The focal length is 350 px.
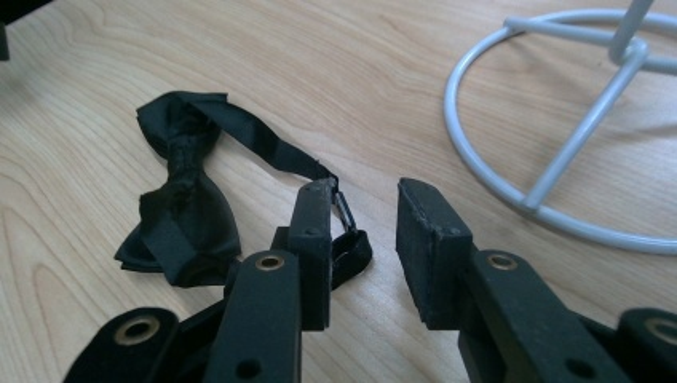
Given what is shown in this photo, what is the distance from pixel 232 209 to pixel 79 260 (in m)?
0.070

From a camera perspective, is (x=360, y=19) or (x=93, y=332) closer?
(x=93, y=332)

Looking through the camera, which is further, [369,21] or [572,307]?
[369,21]

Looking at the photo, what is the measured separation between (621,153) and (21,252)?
26.3 centimetres

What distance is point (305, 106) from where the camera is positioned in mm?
181

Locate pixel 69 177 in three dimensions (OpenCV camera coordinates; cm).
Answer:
(-14.0, -0.7, 18.0)

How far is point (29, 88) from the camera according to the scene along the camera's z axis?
23.5 centimetres

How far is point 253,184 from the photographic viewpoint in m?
0.158

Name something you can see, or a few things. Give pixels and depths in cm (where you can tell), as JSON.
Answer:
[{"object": "bow tie", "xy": [179, 198]}, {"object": "small clasp", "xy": [344, 211], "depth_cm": 13.7}]

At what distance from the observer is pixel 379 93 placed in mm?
178

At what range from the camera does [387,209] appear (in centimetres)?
14.1

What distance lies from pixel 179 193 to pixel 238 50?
127mm

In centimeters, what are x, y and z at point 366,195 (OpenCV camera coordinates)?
(1.2, 0.2, 14.6)

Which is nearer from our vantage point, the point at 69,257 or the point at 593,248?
the point at 593,248

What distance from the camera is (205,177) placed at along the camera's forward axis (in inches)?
5.95

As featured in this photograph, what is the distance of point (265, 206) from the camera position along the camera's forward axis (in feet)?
0.495

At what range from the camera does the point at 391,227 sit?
136 millimetres
